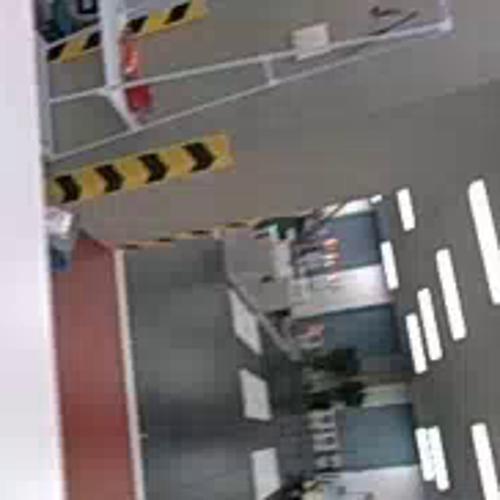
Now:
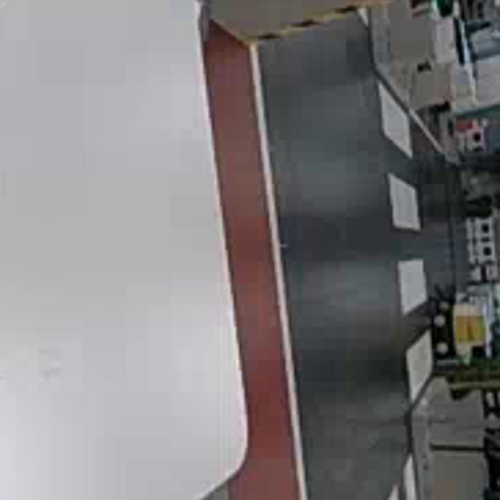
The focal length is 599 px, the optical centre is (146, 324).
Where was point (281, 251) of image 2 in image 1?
[141, 438]
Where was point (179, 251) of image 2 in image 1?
[14, 483]
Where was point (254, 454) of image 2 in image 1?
out of view
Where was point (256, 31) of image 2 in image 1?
[123, 241]
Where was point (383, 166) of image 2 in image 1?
[236, 360]
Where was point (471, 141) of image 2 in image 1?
[310, 342]
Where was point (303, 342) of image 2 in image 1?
out of view
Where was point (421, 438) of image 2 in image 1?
out of view
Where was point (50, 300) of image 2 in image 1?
out of view
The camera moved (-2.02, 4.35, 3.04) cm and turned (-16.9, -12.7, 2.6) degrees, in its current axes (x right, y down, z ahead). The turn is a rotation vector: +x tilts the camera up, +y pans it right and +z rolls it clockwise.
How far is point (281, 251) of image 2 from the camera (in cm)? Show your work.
In image 1: (141, 438)
Lens distortion: small
Without the rotation = (141, 438) rotated by (16.9, 12.7, -2.6) degrees = (277, 257)
Shift in y = 257 - 251 = 6 px, too small to triangulate
Depth by eye ~ 315.6 cm
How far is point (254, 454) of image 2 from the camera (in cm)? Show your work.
In image 1: out of view, so can't triangulate
Depth by eye ~ 263.6 cm
